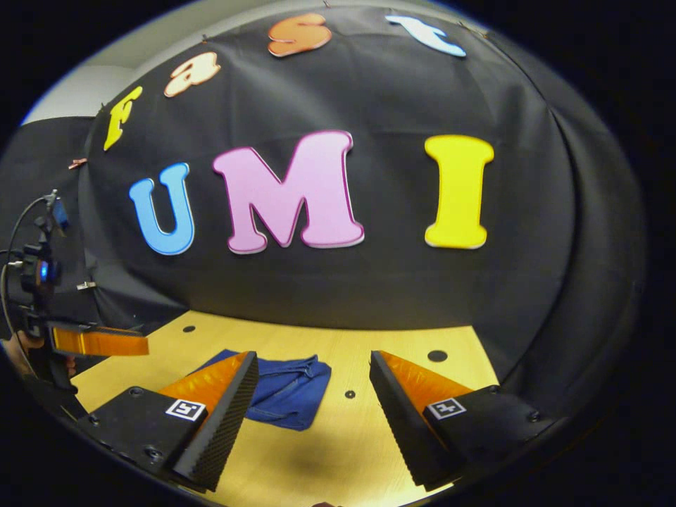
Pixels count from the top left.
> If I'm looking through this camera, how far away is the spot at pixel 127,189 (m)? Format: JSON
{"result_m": 0.555}
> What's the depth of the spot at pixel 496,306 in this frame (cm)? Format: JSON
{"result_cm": 51.9}
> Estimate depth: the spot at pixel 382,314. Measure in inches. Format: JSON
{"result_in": 23.5}
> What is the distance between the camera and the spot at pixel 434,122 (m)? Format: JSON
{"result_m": 0.411}
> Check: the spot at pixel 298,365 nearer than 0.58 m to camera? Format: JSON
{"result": true}
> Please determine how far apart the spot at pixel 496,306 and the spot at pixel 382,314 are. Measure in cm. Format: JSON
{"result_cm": 34.6}
